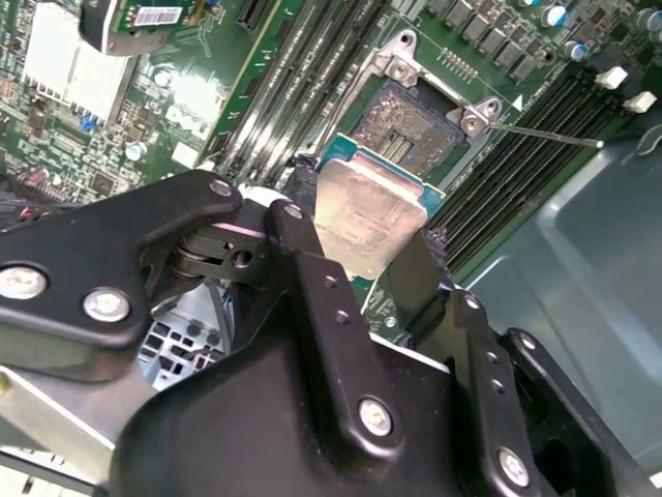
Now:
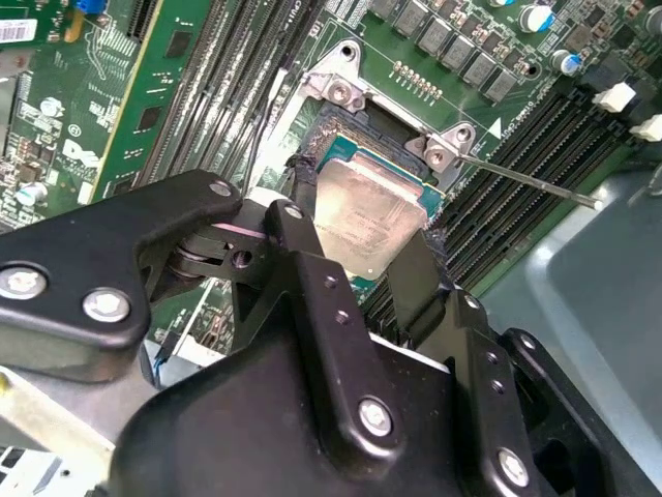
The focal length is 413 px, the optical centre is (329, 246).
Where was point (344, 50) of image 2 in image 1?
[403, 38]
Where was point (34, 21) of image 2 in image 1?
[181, 8]
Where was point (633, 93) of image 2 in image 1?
[626, 74]
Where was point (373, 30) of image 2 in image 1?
[427, 22]
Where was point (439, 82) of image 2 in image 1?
[476, 64]
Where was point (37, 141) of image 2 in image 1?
[146, 106]
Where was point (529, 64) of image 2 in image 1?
[546, 52]
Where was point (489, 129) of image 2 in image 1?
[513, 104]
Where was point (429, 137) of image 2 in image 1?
[466, 108]
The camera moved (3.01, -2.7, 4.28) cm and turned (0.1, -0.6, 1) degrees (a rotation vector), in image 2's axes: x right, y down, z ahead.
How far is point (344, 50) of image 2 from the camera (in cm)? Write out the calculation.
Match in image 1: (403, 38)
Lens distortion: small
With the camera's turn undone = (403, 38) rotated by (-0.1, 0.6, -1) degrees = (404, 37)
Parallax in x = 404 - 344 = 60 px
Pixels from centre = 404 - 329 = 75 px
Depth = (focal length × move right - pixels from centre × move ahead) / parallax = (413 × 3.01 - 75 × 4.28) / 60 = (1243.13 - 321) / 60 = 922.13 / 60 = 15.4 cm
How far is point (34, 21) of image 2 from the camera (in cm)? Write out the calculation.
Match in image 1: (181, 8)
Lens distortion: small
With the camera's turn undone = (181, 8) rotated by (-0.1, 0.6, -1) degrees = (182, 12)
Parallax in x = 182 - 34 = 148 px
Pixels from centre = 182 - 329 = -147 px
Depth = (focal length × move right - pixels from centre × move ahead) / parallax = (413 × 3.01 - (-147) × 4.28) / 148 = (1243.13 - (-629.16)) / 148 = 1872.29 / 148 = 12.7 cm
